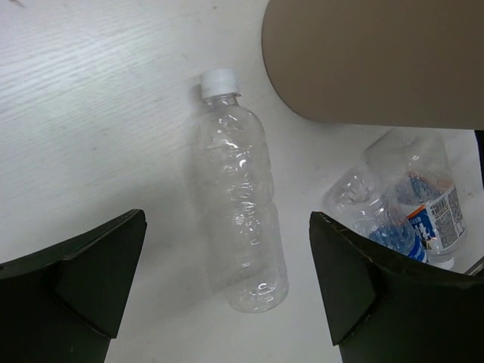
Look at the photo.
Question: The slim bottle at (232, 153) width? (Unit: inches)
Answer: Around 2.4 in, I'd say.

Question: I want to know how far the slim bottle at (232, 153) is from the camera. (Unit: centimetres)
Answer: Maybe 23.6 cm.

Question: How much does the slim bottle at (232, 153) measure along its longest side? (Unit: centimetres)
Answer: It comes to about 21.3 cm.

